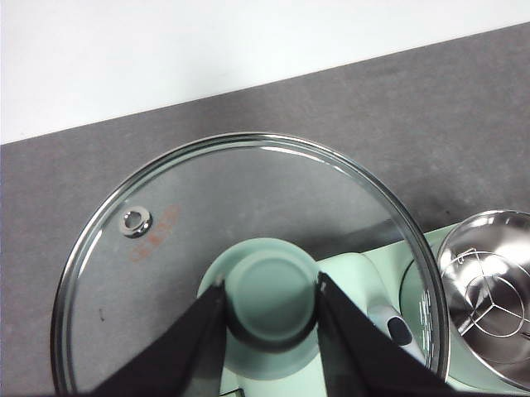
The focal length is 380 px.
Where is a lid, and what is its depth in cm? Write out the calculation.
Position in the image: (164, 237)
Endpoints: (65, 266), (429, 251)
Apparent size = √((429 - 65)² + (266 - 251)²) = 364 px
Actual size ≈ 14.9 cm
Distance = focal length · actual size / apparent size = 380 · 14.9 / 364 = 15.6 cm
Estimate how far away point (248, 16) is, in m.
0.485
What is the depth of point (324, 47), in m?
0.578
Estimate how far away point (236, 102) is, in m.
0.586
